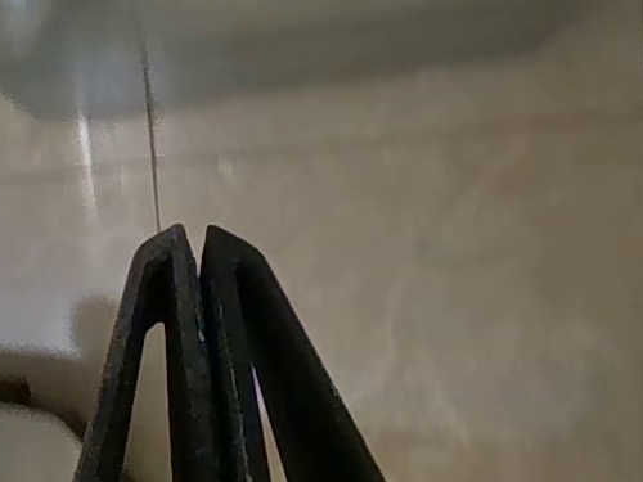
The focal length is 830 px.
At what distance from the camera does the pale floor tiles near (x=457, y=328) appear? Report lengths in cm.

approx. 105.0 cm

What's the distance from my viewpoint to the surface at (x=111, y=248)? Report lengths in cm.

approx. 101.8 cm

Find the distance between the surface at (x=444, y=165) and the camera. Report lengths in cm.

approx. 106.4 cm

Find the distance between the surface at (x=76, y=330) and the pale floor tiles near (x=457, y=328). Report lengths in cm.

approx. 46.5 cm

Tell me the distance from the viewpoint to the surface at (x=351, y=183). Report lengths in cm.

approx. 105.1 cm

